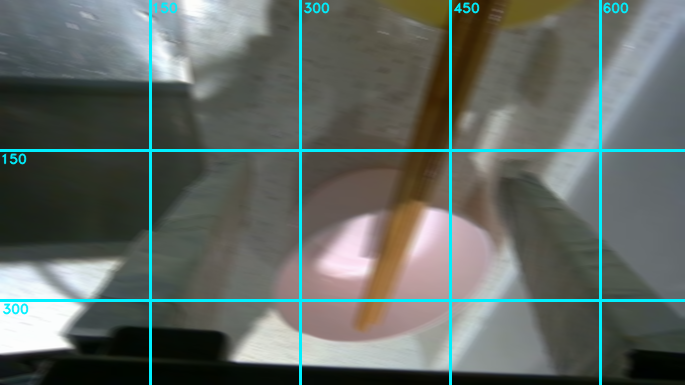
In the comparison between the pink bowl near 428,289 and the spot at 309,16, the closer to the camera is the spot at 309,16.
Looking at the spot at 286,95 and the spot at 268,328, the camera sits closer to the spot at 286,95.
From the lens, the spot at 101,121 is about 324 millimetres away.
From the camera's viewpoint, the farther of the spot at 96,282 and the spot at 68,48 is the spot at 68,48.
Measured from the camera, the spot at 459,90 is 110 millimetres away.
